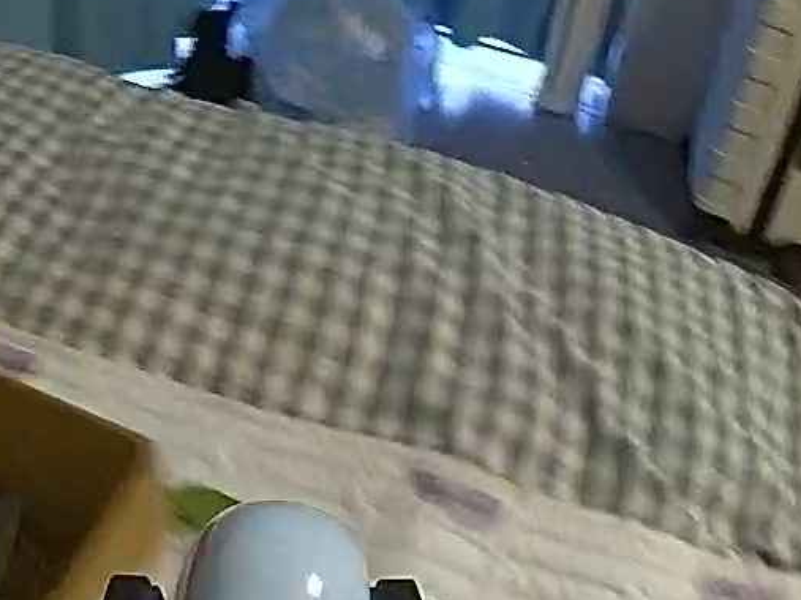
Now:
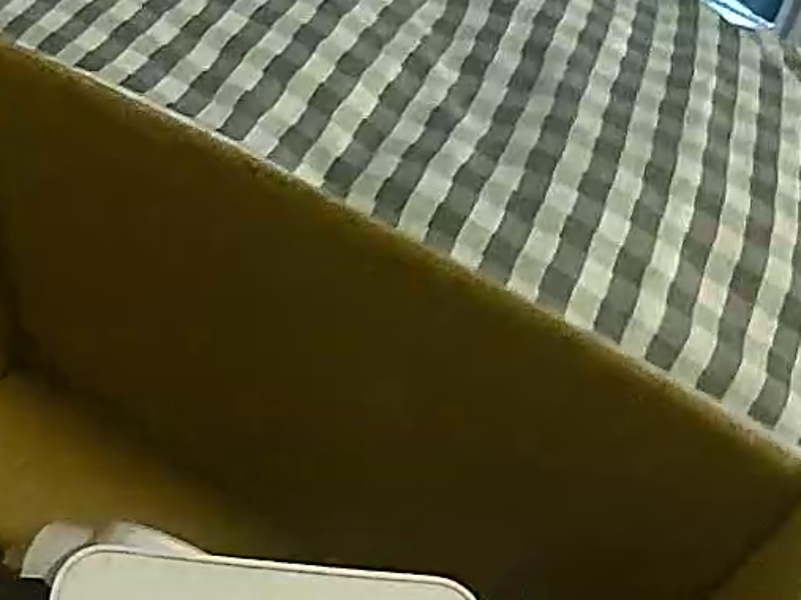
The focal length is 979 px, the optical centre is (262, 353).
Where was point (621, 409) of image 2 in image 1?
[8, 391]
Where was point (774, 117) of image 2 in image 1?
[287, 197]
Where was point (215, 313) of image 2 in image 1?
out of view
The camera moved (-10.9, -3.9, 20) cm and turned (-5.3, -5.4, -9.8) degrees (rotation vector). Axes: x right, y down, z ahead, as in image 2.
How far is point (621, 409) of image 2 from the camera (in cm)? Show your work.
In image 1: (8, 391)
Lens distortion: too large to triangulate
Depth by eye ≈ 13.8 cm
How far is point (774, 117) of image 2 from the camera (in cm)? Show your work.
In image 1: (287, 197)
Lens distortion: too large to triangulate
Depth by eye ≈ 32.0 cm
